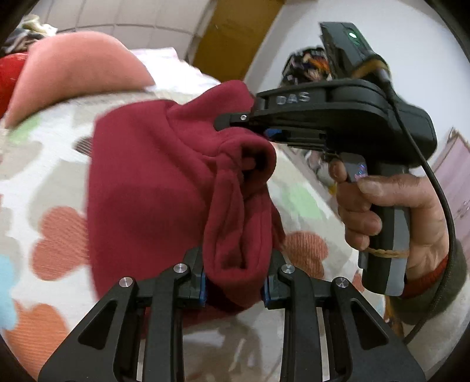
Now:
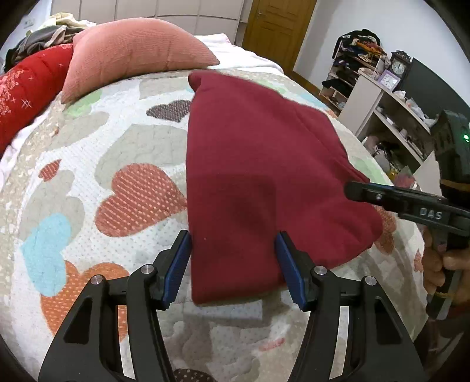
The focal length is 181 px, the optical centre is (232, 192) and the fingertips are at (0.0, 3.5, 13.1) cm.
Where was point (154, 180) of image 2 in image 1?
[75, 224]
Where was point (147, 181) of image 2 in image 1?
[69, 225]
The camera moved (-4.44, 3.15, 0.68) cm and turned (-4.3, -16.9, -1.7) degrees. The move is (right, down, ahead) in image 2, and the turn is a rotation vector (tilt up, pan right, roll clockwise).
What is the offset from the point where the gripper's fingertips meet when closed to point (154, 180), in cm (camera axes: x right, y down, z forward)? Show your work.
Match in image 1: (75, 224)
Lens distortion: too large to triangulate
Estimated depth ≈ 17.6 cm
Right of the camera ≈ -8.0 cm
Down from the camera ≈ -1.2 cm
From the fingertips = (right, down, depth) - fingertips = (-8.0, -1.2, 17.6) - (0.0, 3.5, 13.1) = (-8.0, -4.7, 4.5) cm
Would the fingertips close on that exact spot? no
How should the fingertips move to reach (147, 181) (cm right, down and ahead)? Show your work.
Match in image 1: (69, 225)
Lens distortion: too large to triangulate
Estimated depth ≈ 17.3 cm
Right of the camera ≈ -8.7 cm
Down from the camera ≈ -1.1 cm
From the fingertips = (right, down, depth) - fingertips = (-8.7, -1.1, 17.3) - (0.0, 3.5, 13.1) = (-8.7, -4.6, 4.2) cm
Would the fingertips close on that exact spot? no
